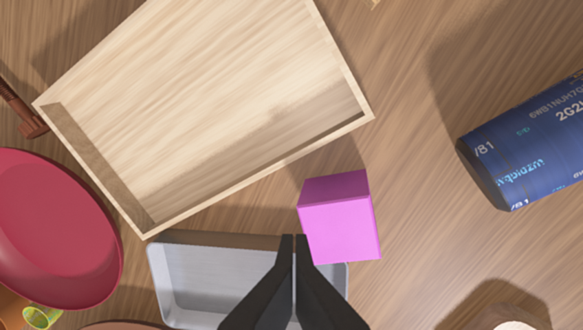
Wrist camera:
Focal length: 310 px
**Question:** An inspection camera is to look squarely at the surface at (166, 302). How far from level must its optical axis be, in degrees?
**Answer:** 0

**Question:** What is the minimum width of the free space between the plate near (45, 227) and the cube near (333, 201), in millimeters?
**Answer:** 169

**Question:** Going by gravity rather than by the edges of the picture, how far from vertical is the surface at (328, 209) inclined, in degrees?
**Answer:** 90

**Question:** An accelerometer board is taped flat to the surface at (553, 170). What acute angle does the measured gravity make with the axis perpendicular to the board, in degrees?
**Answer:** 3

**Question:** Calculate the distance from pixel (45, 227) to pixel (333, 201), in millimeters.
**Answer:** 295

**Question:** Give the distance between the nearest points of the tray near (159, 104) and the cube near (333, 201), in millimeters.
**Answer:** 22

